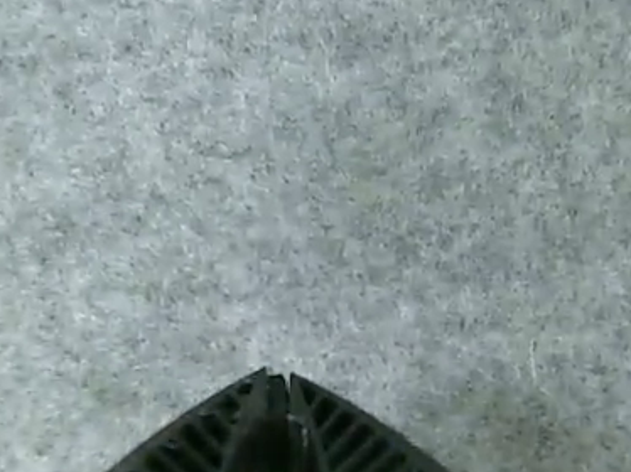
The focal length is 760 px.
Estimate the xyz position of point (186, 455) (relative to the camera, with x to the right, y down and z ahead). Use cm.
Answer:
(-1.8, 3.1, 10.6)

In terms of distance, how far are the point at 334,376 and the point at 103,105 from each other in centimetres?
7.3

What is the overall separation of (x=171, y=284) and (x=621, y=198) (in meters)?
0.096

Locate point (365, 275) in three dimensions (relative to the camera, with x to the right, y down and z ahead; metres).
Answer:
(0.010, 0.008, 0.159)

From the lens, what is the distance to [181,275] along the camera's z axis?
158mm

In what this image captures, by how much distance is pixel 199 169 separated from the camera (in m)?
0.159

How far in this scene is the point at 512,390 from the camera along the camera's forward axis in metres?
0.159

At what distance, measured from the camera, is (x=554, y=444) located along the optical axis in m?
0.159

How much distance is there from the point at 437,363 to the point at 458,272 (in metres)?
0.020

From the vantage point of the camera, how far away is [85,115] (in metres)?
0.159

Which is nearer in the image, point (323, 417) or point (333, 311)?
point (323, 417)

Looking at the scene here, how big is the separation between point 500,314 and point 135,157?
0.082m

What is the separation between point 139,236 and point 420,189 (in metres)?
0.059

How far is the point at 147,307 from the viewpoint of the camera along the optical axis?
157 millimetres

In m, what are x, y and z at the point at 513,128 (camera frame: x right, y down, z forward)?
(0.041, -0.022, 0.161)

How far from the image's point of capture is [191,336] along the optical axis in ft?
0.516

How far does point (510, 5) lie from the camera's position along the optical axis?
16.2 centimetres

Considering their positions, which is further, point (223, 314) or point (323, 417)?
point (223, 314)

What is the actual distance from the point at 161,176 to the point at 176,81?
0.064ft

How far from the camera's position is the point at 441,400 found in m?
0.158
